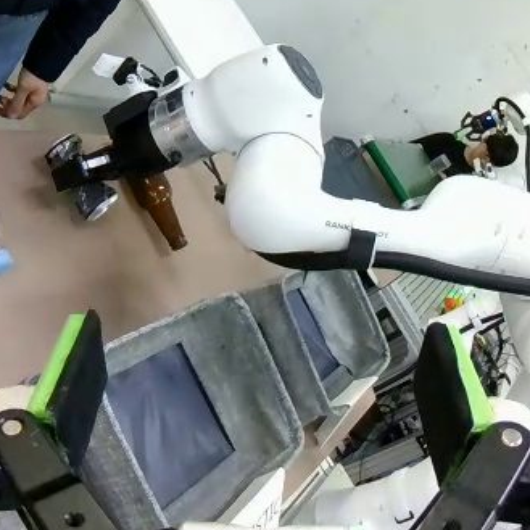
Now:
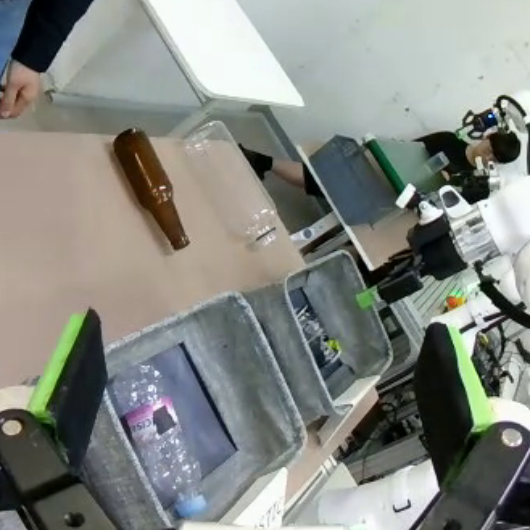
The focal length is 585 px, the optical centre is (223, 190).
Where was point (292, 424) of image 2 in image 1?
[289, 425]
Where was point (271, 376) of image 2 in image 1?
[269, 376]
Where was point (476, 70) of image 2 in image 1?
[475, 72]
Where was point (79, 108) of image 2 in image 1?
[76, 109]
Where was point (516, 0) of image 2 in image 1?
[515, 3]
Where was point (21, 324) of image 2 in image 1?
[19, 324]
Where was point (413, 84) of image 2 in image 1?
[411, 86]
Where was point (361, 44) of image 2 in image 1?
[360, 45]
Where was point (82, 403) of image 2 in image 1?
on the gripper
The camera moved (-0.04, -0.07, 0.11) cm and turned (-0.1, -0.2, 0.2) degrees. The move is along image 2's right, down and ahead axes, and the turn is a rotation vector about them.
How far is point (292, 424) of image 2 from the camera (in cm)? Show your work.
In image 1: (289, 425)
Lens distortion: too large to triangulate
Depth ≈ 68.9 cm
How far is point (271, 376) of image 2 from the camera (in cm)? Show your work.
In image 1: (269, 376)
Lens distortion: too large to triangulate
Depth ≈ 70.4 cm
